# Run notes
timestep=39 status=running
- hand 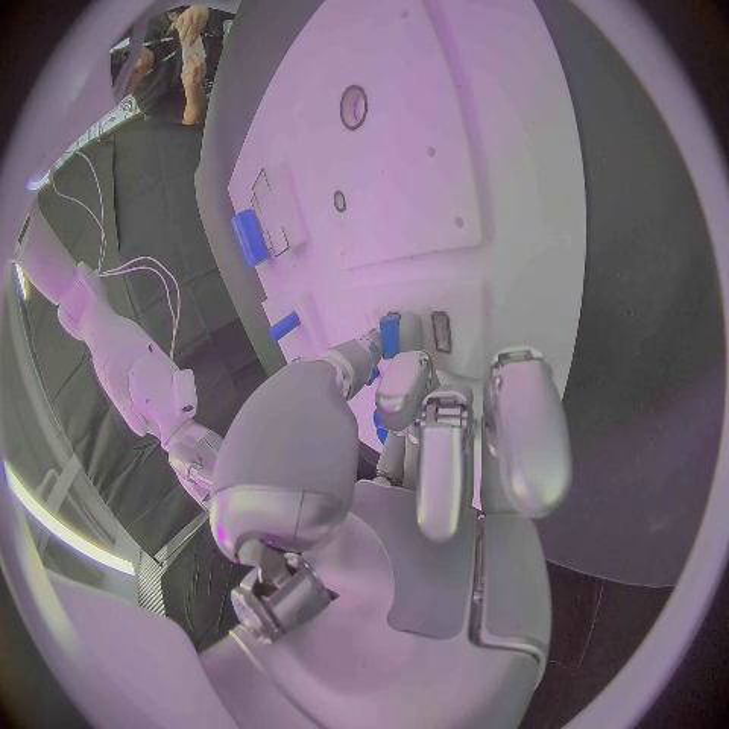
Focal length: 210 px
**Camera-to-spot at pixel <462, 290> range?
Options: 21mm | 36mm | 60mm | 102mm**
102mm

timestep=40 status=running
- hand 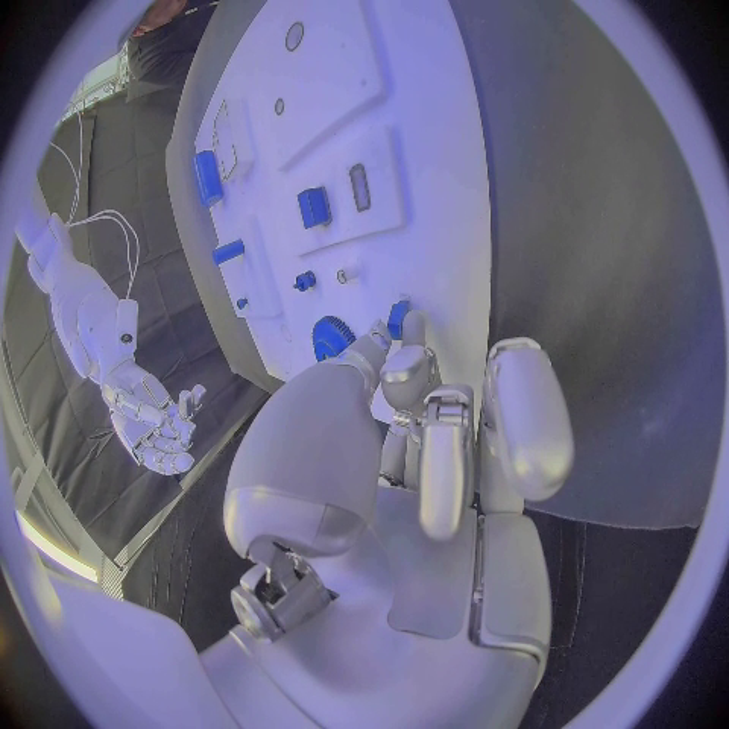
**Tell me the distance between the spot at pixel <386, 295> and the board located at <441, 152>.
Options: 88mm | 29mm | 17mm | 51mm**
88mm

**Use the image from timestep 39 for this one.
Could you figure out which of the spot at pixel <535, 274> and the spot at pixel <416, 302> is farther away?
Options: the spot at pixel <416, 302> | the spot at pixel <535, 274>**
the spot at pixel <416, 302>

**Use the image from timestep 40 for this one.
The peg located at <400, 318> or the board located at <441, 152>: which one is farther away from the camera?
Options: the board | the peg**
the peg

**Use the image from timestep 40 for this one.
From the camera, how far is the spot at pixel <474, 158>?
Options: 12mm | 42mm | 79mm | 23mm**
79mm

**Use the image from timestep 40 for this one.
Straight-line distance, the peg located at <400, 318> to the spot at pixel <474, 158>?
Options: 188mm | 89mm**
89mm

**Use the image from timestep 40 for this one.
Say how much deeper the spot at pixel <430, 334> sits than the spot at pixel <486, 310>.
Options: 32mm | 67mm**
32mm

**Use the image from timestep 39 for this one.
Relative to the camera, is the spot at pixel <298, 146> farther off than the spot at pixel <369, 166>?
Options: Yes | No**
Yes

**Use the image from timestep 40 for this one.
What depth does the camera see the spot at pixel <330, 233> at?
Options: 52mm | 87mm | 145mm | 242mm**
145mm

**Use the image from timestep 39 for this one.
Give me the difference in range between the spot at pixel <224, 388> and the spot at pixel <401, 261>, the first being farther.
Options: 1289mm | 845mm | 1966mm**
845mm

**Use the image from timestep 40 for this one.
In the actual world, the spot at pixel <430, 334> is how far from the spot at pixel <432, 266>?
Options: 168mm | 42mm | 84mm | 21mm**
42mm

